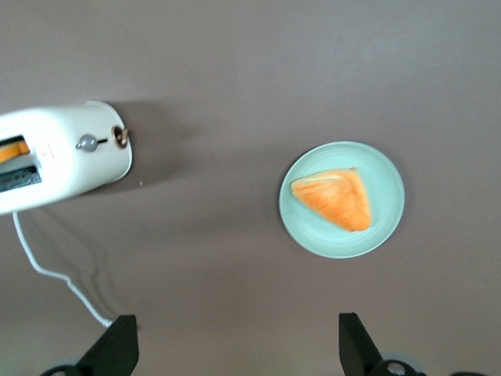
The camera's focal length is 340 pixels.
What's the approach distance from the fingertips to the button at pixel x=88, y=142?
Answer: Approx. 0.31 meters.
How far left or right should I steer the arm to line up with the button at pixel x=88, y=142?
Answer: 0.23 meters left.
